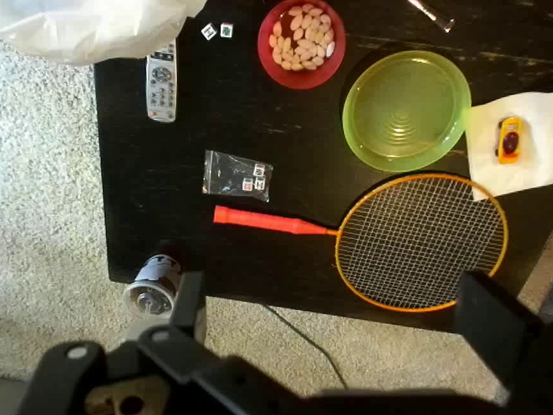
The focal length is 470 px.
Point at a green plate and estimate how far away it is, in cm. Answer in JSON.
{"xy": [398, 105], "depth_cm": 72.6}
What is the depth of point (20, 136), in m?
1.255
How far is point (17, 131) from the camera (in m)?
1.247
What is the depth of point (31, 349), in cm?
176.0
